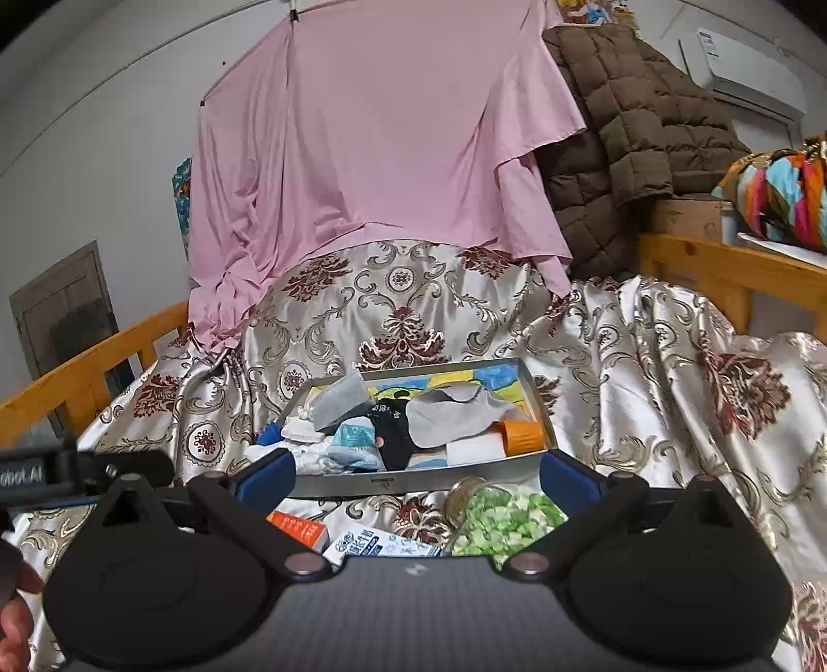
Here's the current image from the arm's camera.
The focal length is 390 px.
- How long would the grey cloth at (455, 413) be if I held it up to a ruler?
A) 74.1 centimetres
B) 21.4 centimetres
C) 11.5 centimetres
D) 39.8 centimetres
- C
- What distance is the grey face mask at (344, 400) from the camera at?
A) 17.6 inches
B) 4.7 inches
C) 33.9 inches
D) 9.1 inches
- A
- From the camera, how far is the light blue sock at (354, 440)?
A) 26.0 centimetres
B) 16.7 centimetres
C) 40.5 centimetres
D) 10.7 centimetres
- C
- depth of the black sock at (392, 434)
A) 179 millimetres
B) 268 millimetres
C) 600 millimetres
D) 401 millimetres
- D
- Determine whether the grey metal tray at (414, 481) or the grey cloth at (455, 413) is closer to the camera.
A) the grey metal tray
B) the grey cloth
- A
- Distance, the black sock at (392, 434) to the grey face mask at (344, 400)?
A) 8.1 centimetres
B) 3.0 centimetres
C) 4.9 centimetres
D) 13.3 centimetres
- A
